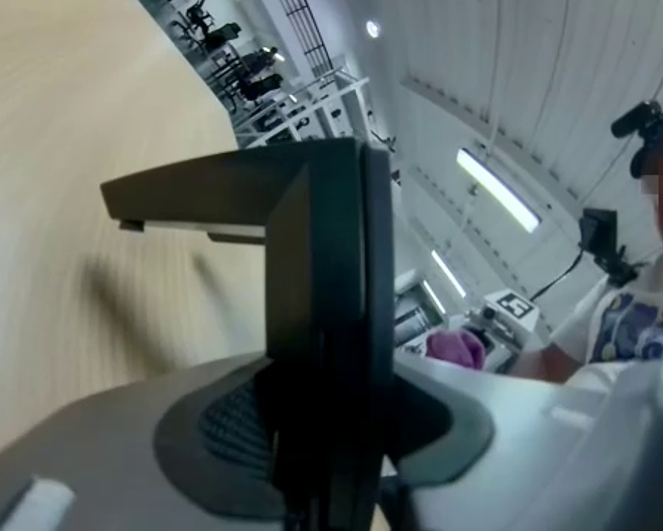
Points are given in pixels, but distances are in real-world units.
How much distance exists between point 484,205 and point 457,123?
1.237m

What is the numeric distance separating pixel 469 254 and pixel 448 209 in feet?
3.159

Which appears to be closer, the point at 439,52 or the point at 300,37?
the point at 439,52

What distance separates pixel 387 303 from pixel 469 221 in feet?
13.277

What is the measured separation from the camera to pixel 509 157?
1700 mm

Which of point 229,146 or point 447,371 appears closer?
point 447,371

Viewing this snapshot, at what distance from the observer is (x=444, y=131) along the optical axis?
2.569 m

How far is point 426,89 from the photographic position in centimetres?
223.9

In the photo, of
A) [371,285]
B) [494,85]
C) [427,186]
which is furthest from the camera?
[427,186]

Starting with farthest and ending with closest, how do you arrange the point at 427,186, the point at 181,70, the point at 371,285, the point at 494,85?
1. the point at 427,186
2. the point at 494,85
3. the point at 181,70
4. the point at 371,285

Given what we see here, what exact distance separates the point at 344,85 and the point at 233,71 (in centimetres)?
335.0

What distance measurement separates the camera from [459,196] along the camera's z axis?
3.233 meters

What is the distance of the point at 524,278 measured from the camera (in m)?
2.692

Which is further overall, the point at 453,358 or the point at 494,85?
the point at 494,85

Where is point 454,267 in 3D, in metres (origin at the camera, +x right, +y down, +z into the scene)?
(2.565, 0.075, 4.400)

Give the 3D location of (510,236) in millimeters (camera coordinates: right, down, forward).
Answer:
(2401, -342, 2562)

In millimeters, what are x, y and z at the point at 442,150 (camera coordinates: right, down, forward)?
(1667, -1663, 2890)

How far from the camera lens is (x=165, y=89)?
22.5 centimetres

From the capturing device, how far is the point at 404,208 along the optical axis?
4.710 m

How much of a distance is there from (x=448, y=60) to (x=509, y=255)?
265.7 cm

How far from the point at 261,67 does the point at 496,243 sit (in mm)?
5372

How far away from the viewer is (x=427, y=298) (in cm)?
476.9

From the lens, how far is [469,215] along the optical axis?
117.88 inches
